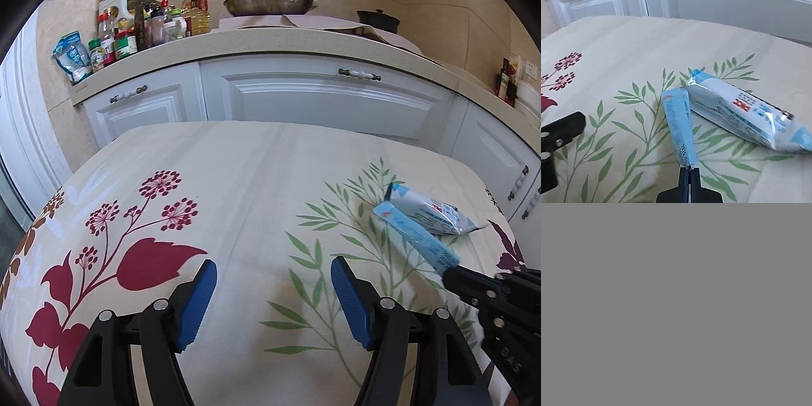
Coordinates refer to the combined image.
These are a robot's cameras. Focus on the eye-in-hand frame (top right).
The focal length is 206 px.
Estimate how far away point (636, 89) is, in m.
0.21
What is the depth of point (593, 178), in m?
0.14
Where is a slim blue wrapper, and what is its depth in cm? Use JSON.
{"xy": [679, 122], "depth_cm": 14.1}
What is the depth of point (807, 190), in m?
0.12
